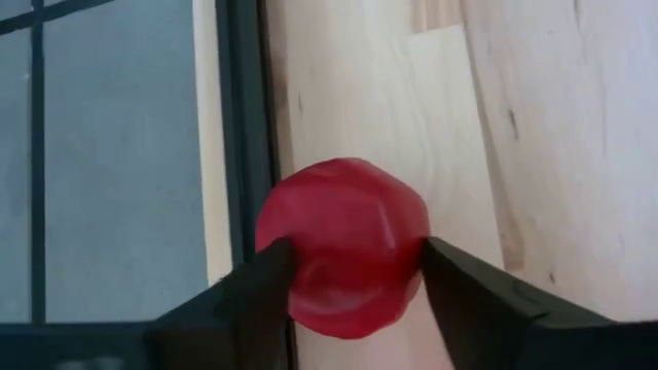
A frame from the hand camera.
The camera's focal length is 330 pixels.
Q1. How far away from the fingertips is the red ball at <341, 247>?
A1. 19 millimetres

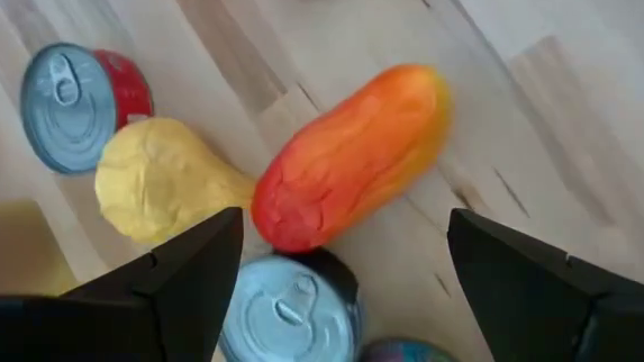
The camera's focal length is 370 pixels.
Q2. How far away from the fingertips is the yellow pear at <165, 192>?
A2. 117 millimetres

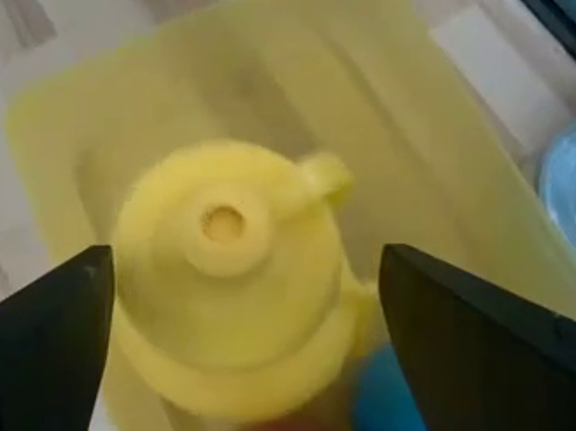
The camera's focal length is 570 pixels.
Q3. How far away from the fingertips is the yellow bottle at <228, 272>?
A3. 6 millimetres

